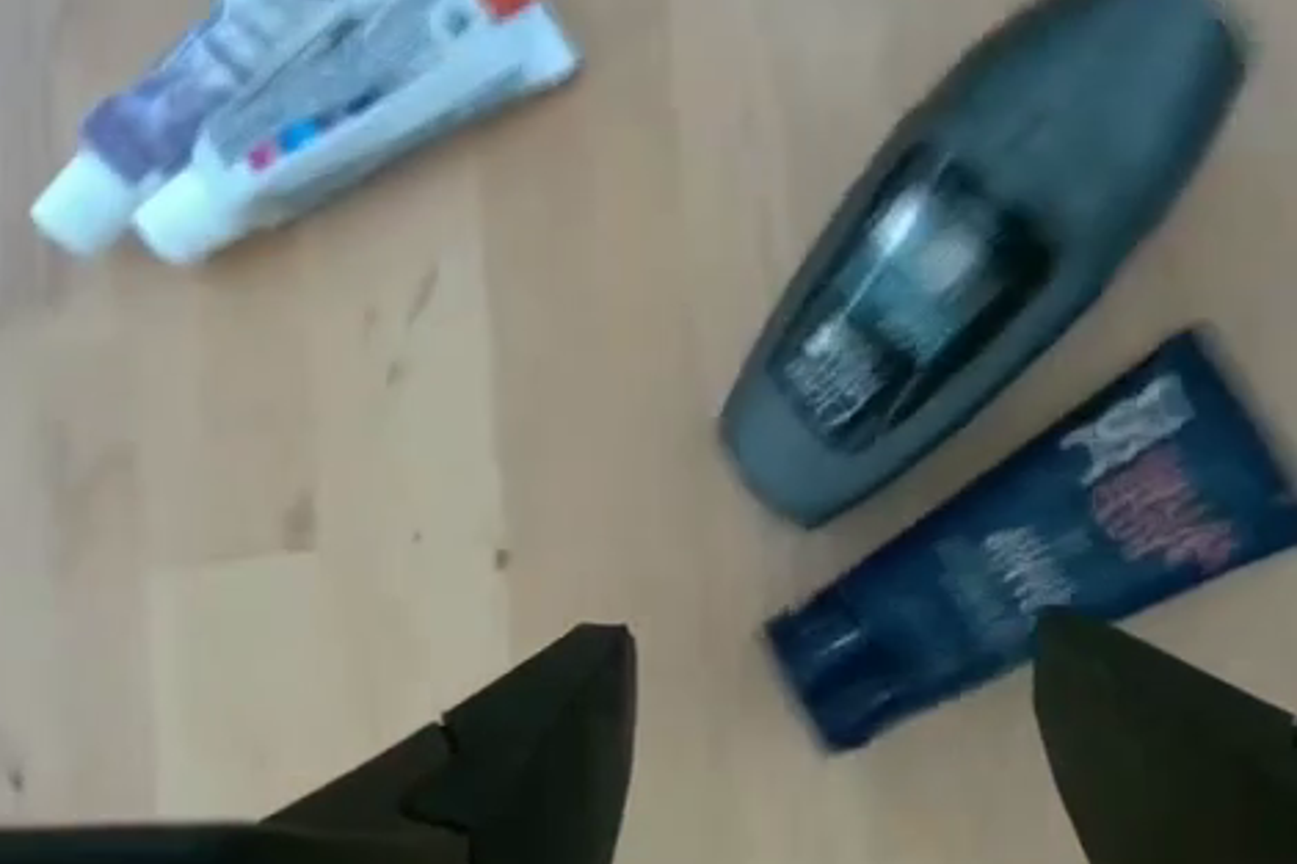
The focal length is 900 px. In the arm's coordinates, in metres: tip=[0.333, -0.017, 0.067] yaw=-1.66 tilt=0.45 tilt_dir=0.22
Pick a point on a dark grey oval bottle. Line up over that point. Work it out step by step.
Dark grey oval bottle: at (975, 238)
Going straight down, the gripper lands at: (849, 606)
Offset right in the picture ≈ 0.023 m
Offset up in the picture ≈ 0.064 m
Picture right, in the arm's axes = (cos(yaw), sin(yaw)) = (cos(-1.66), sin(-1.66)) = (-0.089, -0.996)
Picture up, in the arm's axes = (-sin(yaw), cos(yaw)) = (0.996, -0.089)
Move = offset right * picture right + offset up * picture up = 0.023 * (-0.089, -0.996) + 0.064 * (0.996, -0.089) = (0.062, -0.029) m
Goal = tip + move = (0.333, -0.017) + (0.062, -0.029) = (0.395, -0.046) m
Length of the move = sqrt(0.062^2 + (-0.029)^2) = 0.068 m
Lined up already (within 0.02 m)? 0.068 >= 0.02, so no
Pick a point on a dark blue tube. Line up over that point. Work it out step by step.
Dark blue tube: at (1044, 570)
Going straight down, the gripper lands at: (849, 606)
Offset right in the picture ≈ 0.038 m
Offset up in the picture ≈ 0.006 m
Picture right, in the arm's axes = (cos(yaw), sin(yaw)) = (cos(-1.66), sin(-1.66)) = (-0.089, -0.996)
Picture up, in the arm's axes = (-sin(yaw), cos(yaw)) = (0.996, -0.089)
Move = offset right * picture right + offset up * picture up = 0.038 * (-0.089, -0.996) + 0.006 * (0.996, -0.089) = (0.003, -0.038) m
Goal = tip + move = (0.333, -0.017) + (0.003, -0.038) = (0.336, -0.055) m
Length of the move = sqrt(0.003^2 + (-0.038)^2) = 0.038 m
Lined up already (within 0.02 m)? 0.038 >= 0.02, so no
